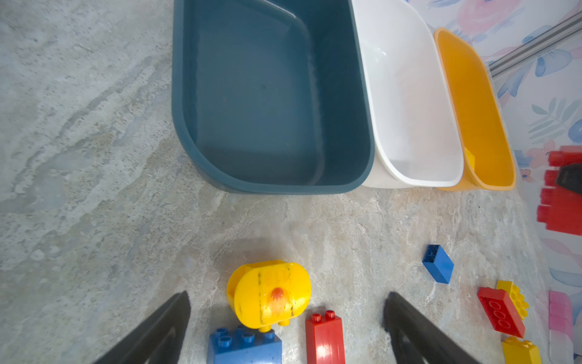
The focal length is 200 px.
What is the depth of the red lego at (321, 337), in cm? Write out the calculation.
True span ≈ 3.5 cm
Edges: (306, 338), (343, 336)
Span in pixels = √((343 - 306)² + (338 - 336)²) = 37 px
Depth = focal length · true span / span in pixels = 200 · 3.5 / 37 = 18.9 cm
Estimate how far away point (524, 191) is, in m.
0.512
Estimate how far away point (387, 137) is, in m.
0.305
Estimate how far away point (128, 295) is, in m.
0.142
